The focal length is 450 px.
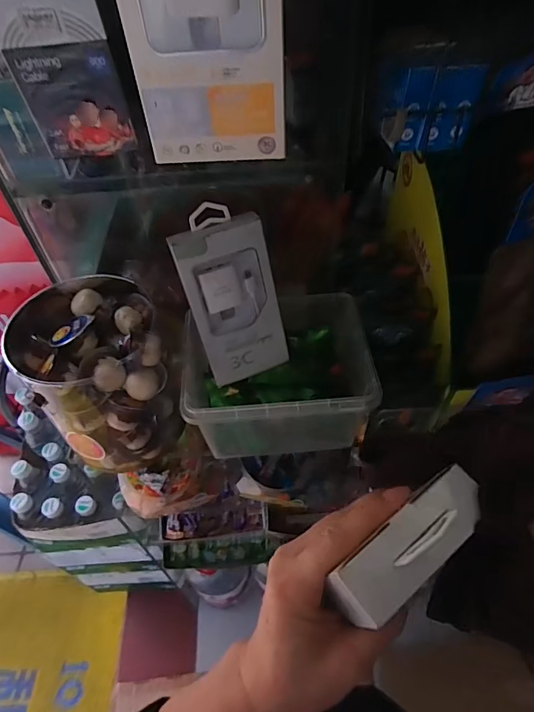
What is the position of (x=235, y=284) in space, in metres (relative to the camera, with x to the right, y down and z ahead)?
(-0.033, -0.074, 0.468)

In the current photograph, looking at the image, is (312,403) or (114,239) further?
(114,239)

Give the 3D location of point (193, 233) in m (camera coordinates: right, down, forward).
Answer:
(-0.070, -0.118, 0.436)

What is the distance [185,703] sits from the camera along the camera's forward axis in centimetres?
27.1

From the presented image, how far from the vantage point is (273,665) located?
0.801ft

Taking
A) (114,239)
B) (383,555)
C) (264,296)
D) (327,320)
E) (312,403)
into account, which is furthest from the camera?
(114,239)

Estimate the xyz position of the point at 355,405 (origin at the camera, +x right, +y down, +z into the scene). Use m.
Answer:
(0.085, 0.047, 0.437)

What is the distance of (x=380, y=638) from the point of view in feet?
0.785

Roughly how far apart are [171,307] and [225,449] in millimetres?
190

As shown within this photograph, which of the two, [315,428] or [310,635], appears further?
[315,428]

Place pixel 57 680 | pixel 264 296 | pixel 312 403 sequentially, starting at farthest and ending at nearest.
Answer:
pixel 57 680 > pixel 264 296 > pixel 312 403

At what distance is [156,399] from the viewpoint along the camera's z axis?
490mm

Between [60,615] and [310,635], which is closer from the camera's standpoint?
[310,635]

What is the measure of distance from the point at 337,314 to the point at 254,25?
0.321m

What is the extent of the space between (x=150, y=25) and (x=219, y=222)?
0.590 feet

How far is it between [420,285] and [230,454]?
30.1 cm

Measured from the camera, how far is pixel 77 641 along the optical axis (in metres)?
1.397

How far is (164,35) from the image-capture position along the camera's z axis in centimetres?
28.6

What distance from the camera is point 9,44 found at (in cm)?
27.9

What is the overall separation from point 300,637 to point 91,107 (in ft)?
1.162

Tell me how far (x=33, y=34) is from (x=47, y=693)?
1634 mm

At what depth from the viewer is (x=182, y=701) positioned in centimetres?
27.3

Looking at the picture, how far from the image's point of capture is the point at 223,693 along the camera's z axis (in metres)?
0.262
